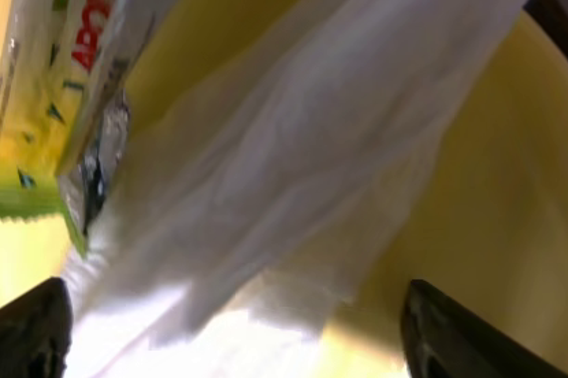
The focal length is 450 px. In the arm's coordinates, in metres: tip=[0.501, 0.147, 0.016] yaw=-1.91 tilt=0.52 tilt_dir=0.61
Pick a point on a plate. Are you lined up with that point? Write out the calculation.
Plate: at (528, 238)
Where the gripper would land: (264, 284)
Offset right in the picture ≈ 0.055 m
Offset up in the picture ≈ 0.021 m
Picture right, in the arm's axes = (cos(yaw), sin(yaw)) = (cos(-1.91), sin(-1.91)) = (-0.333, -0.943)
Picture up, in the arm's axes = (-sin(yaw), cos(yaw)) = (0.943, -0.333)
Move = offset right × picture right + offset up × picture up = 0.055 × (-0.333, -0.943) + 0.021 × (0.943, -0.333) = (0.001, -0.059) m
New position = tip + move = (0.501, 0.147) + (0.001, -0.059) = (0.502, 0.088) m
Length of the move = √(0.001² + (-0.059)²) = 0.059 m
Lined up (within 0.02 m)? 0.059 ≥ 0.02, so no
